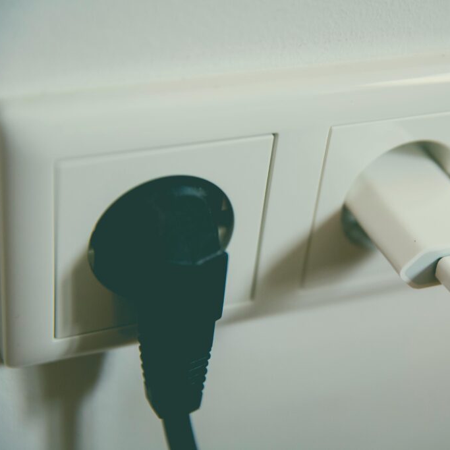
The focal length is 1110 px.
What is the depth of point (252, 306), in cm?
29.0
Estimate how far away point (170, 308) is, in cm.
25.5
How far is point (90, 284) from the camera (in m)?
0.26
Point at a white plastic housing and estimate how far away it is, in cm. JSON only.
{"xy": [418, 215], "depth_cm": 27.5}
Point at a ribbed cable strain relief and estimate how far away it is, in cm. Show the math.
Location: (175, 364)
Endpoints: (170, 414), (175, 319)
Size in pixels = sqrt((175 - 170)^2 + (414 - 319)^2) = 95 px
Physical size: about 2.3 cm
Distance = focal length * physical size / size in pixels = 1110 * 2.3 / 95 = 26.9 cm
